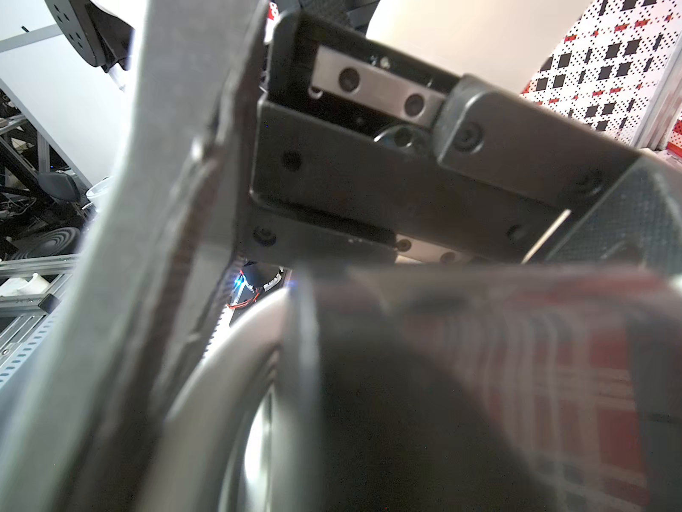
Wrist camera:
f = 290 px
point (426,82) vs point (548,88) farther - Point (548,88)
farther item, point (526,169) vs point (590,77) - Point (590,77)
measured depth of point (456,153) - 3 inches
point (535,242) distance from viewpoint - 4 inches
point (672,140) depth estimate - 22 inches
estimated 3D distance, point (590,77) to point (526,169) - 28 inches
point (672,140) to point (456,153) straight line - 33 inches
